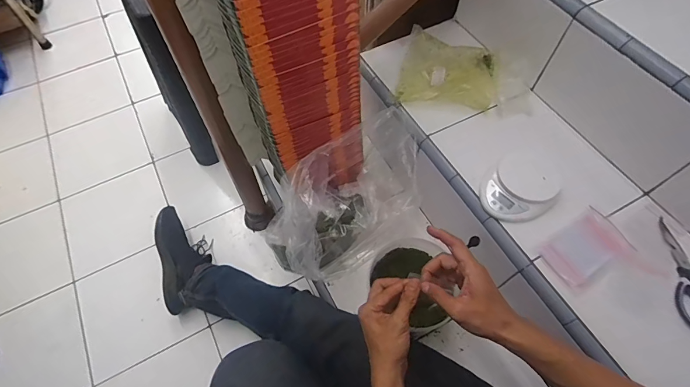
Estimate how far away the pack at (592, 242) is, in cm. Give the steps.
Edge pixels: (556, 274), (616, 228)
Actual size ≈ 12.4 cm
Apparent size = sqrt((616 - 556)^2 + (274 - 228)^2) = 76 px
Focal length ≈ 370 px
Depth = focal length * actual size / apparent size = 370 * 12.4 / 76 = 60.4 cm
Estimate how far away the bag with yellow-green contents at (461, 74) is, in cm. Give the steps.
Edge pixels: (400, 68), (528, 107)
Actual size ≈ 28.4 cm
Apparent size = sqrt((528 - 400)^2 + (107 - 68)^2) = 134 px
Depth = focal length * actual size / apparent size = 370 * 28.4 / 134 = 78.4 cm
